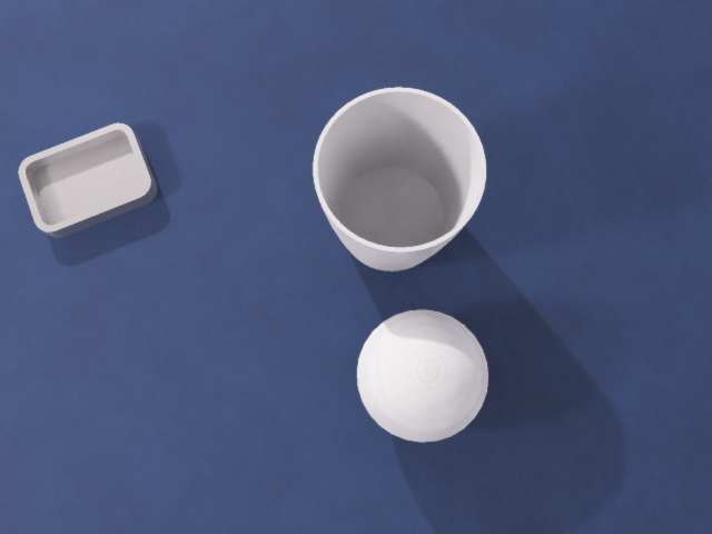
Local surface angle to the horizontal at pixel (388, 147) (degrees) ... 83°
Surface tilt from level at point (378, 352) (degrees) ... 49°
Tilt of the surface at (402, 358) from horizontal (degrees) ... 23°
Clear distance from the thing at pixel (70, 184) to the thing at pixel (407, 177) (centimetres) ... 10.5 centimetres
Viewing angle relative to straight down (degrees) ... 12°
